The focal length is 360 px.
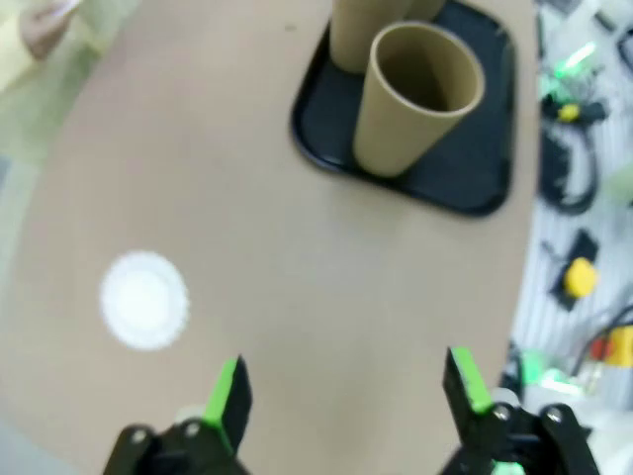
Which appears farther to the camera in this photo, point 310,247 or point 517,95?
point 517,95

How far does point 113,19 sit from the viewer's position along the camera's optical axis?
0.47 metres

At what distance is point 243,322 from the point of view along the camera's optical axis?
348 millimetres

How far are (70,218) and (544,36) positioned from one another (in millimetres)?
1004

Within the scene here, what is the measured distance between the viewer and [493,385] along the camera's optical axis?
34.7cm

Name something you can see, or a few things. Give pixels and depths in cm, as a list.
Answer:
- black tray [465, 168]: 38.7 cm

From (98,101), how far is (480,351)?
0.55 m

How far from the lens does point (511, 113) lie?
39.8 centimetres

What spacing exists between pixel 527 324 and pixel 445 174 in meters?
0.32

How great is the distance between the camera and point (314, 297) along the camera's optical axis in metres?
0.35

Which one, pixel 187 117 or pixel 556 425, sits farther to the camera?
pixel 187 117

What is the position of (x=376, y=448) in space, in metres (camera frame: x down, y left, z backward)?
(0.216, -0.063, -0.333)

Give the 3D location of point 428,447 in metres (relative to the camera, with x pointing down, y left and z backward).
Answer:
(0.222, -0.122, -0.334)

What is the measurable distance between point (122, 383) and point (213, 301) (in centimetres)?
14.2

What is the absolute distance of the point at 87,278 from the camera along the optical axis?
34.4 centimetres

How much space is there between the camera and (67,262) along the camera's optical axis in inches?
13.59

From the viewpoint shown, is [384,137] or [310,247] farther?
[310,247]

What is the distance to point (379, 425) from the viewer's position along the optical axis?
1.107 feet
